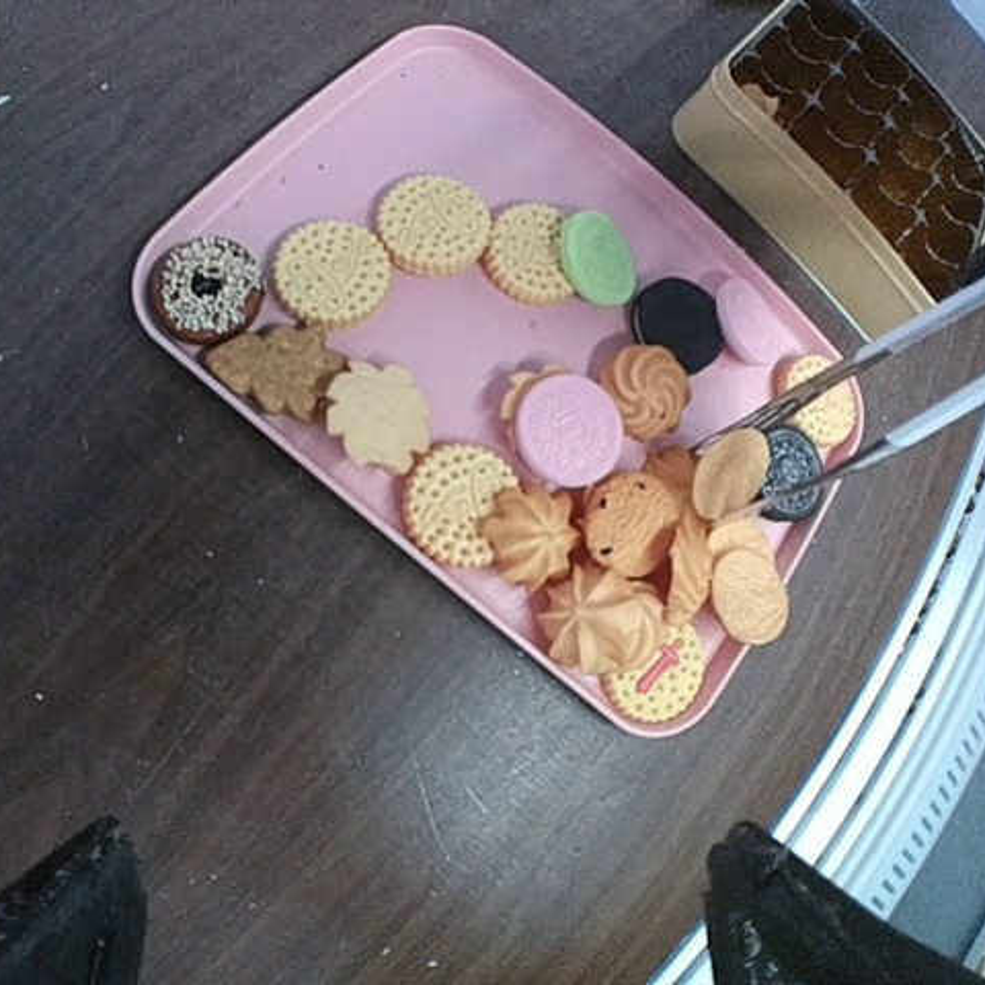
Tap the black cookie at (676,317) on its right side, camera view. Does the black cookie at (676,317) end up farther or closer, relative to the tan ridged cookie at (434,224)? closer
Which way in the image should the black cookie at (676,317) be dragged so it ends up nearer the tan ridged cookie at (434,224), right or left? left
